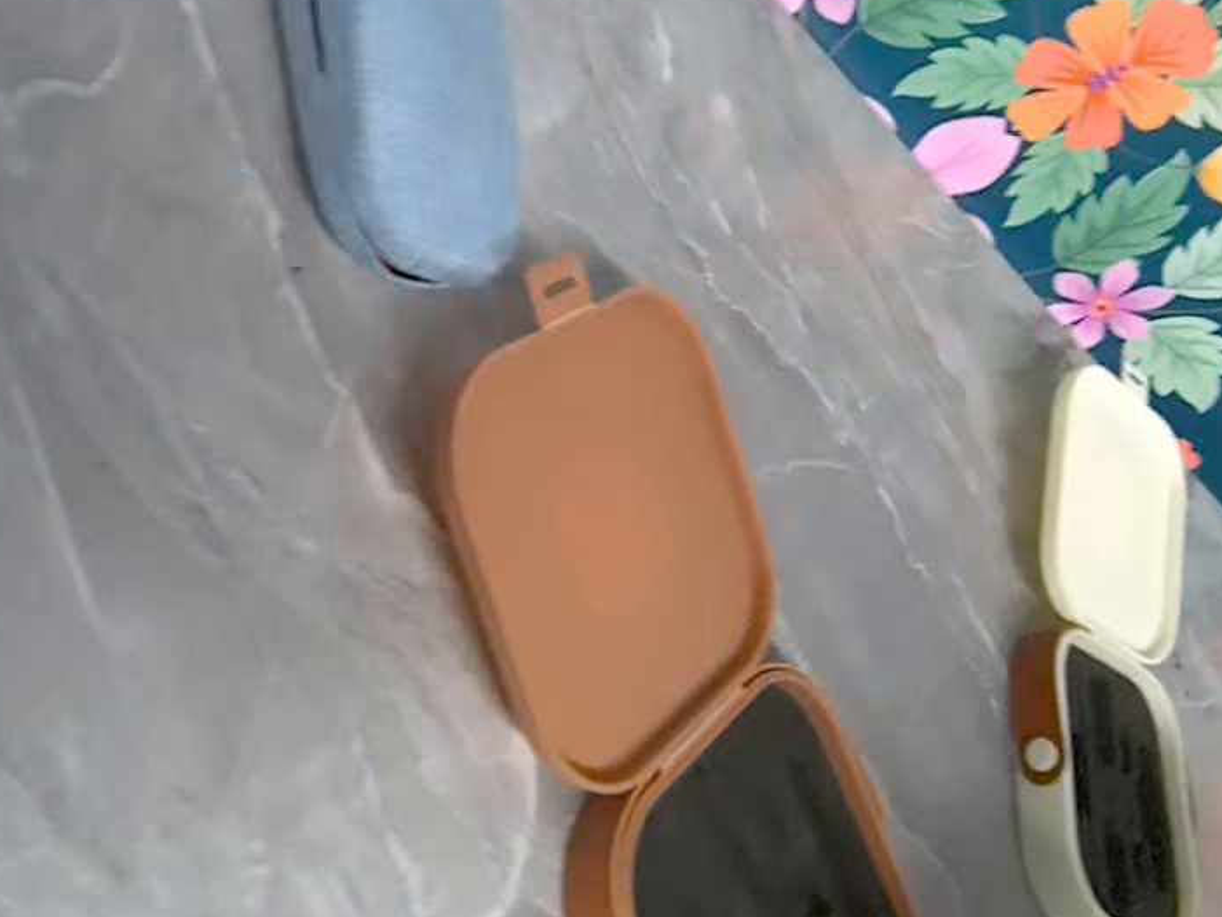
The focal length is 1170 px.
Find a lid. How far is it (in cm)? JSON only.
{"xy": [1111, 539], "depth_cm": 49.7}
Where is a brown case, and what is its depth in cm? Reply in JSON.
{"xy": [600, 495], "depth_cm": 29.7}
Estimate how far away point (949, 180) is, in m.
0.56
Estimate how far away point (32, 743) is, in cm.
21.4
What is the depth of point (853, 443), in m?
0.42
